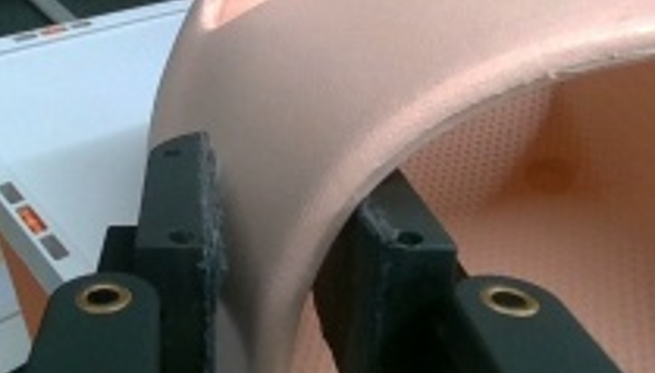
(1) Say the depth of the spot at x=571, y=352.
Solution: 6.7 cm
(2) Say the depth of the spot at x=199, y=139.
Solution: 9.9 cm
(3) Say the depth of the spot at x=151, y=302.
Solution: 6.8 cm
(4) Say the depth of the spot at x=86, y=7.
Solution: 206.3 cm
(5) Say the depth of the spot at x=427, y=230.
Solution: 7.8 cm
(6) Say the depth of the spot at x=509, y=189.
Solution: 20.7 cm
